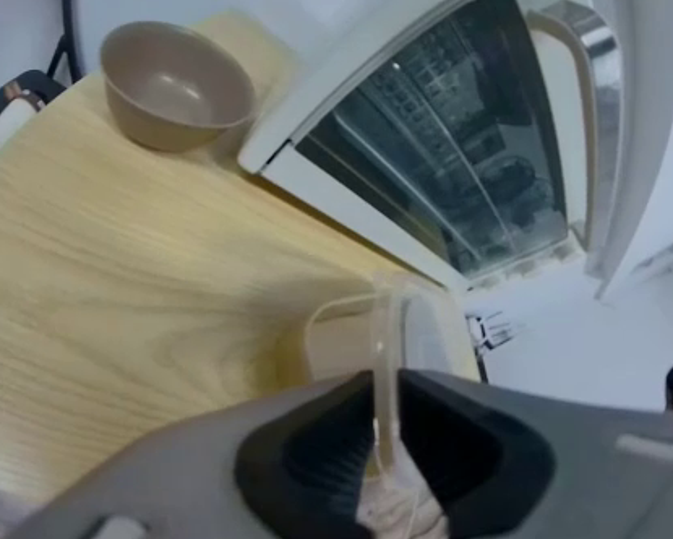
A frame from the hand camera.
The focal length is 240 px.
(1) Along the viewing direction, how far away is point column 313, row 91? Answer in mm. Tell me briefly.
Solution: In this image, the depth of point column 313, row 91 is roughly 140 mm.
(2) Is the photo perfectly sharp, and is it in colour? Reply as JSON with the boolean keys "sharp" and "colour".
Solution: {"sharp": false, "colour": true}
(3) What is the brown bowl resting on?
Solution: A light wooden tabletop
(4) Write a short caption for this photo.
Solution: Gripper holding a clear container over a table
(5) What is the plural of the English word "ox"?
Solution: Oxen
